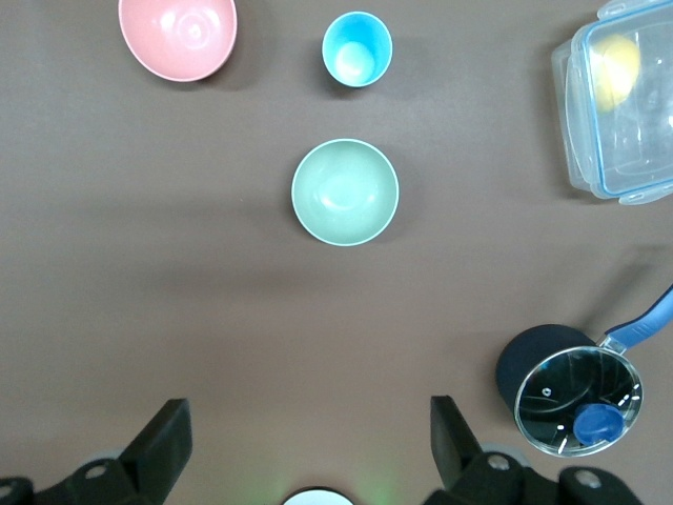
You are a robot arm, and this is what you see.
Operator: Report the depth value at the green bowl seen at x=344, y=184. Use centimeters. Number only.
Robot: 56.2
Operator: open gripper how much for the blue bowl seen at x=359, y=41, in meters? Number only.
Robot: 0.083
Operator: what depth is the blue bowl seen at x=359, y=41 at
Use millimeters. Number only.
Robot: 509
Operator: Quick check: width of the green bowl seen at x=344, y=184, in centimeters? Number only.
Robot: 13.7
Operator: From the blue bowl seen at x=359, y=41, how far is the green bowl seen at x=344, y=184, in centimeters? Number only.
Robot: 18.1
